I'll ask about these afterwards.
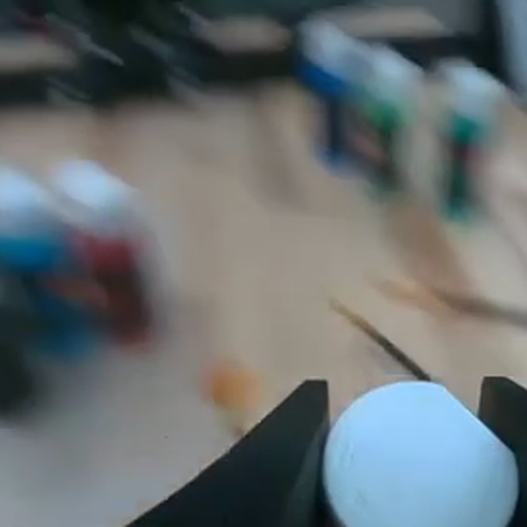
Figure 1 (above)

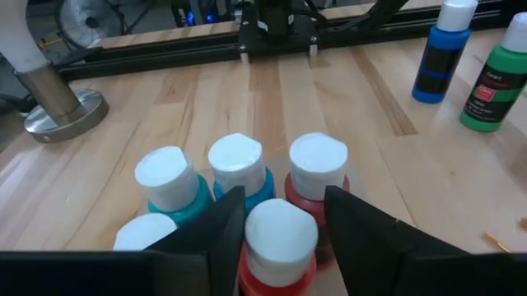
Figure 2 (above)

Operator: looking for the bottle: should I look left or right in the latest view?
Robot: Right
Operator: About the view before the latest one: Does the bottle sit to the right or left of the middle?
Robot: Left
